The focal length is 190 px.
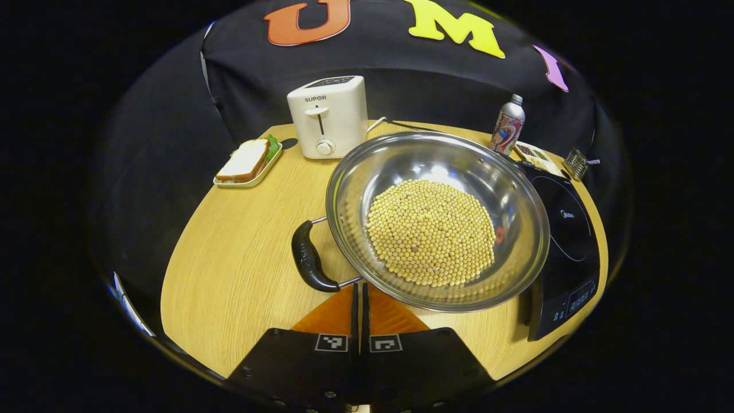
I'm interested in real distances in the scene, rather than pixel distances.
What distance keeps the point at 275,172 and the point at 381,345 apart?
0.353 metres

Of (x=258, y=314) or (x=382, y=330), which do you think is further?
(x=258, y=314)

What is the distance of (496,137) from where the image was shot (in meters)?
0.313

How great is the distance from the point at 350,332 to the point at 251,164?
0.343m

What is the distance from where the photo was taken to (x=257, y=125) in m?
0.508

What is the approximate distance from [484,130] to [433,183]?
500 mm

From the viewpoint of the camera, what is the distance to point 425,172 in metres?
0.267

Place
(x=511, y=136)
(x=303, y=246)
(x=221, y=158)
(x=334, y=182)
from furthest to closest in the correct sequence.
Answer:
(x=221, y=158) → (x=511, y=136) → (x=334, y=182) → (x=303, y=246)

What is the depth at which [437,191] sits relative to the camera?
0.255m

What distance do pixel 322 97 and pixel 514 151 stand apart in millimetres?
489

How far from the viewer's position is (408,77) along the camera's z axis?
40.2 cm

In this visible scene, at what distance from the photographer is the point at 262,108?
0.463m

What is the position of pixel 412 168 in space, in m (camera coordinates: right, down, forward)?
(0.071, -0.072, 0.265)

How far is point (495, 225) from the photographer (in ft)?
0.681

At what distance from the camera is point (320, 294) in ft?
0.589

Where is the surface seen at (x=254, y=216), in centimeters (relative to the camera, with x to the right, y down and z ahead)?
(-17.7, 1.1, 25.4)

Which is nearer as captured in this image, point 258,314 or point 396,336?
point 396,336

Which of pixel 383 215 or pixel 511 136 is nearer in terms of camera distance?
pixel 383 215

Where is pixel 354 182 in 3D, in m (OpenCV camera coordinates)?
(-0.014, -0.039, 0.223)

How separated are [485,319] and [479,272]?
0.068m

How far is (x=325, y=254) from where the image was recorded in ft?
0.700

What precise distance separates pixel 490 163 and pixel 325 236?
263 millimetres

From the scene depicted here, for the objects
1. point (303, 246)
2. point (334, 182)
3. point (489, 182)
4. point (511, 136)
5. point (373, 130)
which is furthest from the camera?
point (373, 130)
